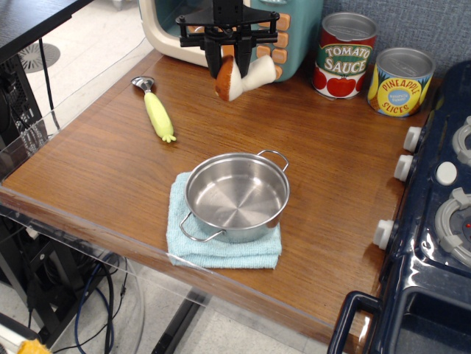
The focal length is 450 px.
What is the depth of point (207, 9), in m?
0.459
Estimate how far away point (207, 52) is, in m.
0.458
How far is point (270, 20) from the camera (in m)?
0.445
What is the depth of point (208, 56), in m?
0.461
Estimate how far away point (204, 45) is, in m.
0.453
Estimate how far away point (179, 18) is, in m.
0.446
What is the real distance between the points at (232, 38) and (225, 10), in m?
0.035
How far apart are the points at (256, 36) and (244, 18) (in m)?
0.023
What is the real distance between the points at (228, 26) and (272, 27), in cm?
4.8
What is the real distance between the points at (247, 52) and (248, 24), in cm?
2.8
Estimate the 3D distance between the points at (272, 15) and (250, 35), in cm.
3.0
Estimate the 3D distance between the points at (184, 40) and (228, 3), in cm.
6.1
